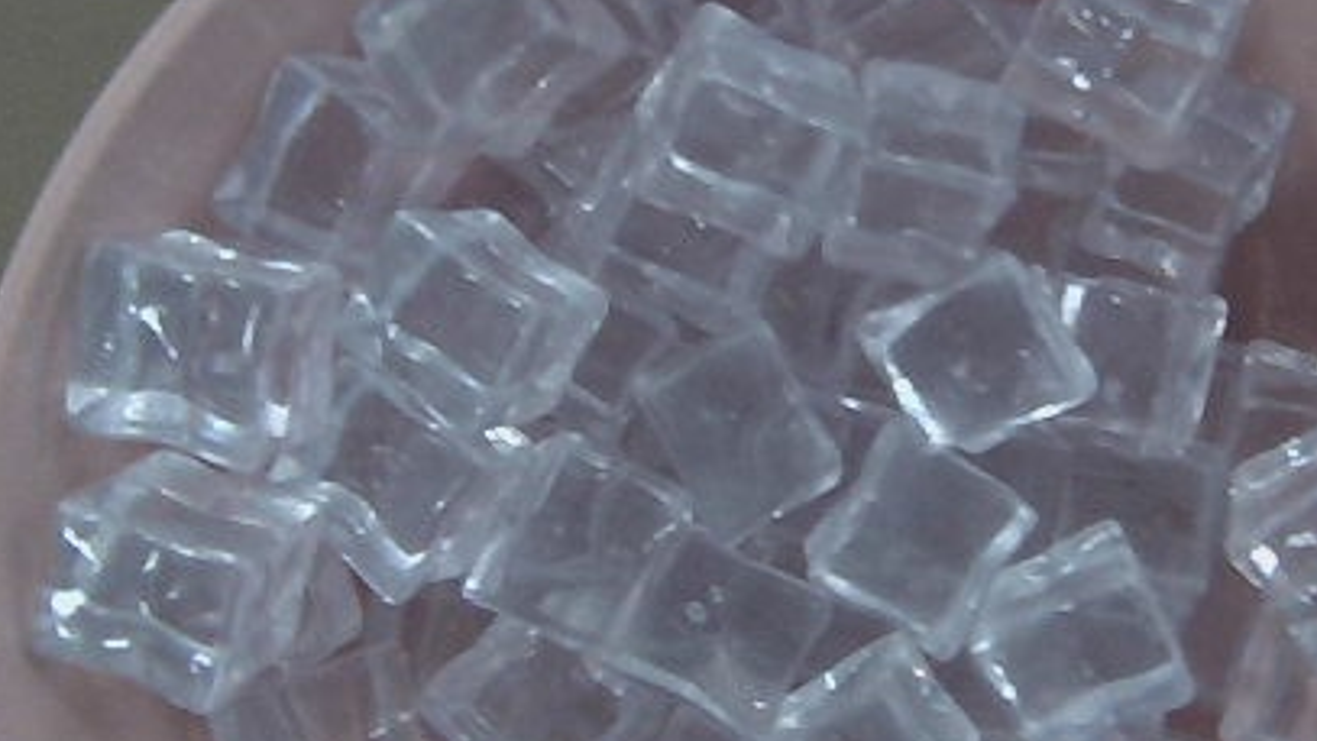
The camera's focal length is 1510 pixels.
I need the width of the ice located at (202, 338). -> 2.8 cm
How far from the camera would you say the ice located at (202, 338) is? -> 17.3 cm
